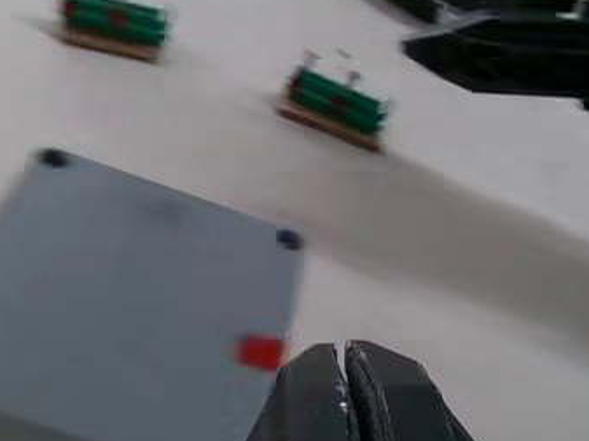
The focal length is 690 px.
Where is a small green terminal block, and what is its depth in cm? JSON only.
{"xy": [107, 23], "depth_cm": 29.7}
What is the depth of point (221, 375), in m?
0.141
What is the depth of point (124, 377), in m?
0.134
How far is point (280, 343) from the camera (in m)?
0.153
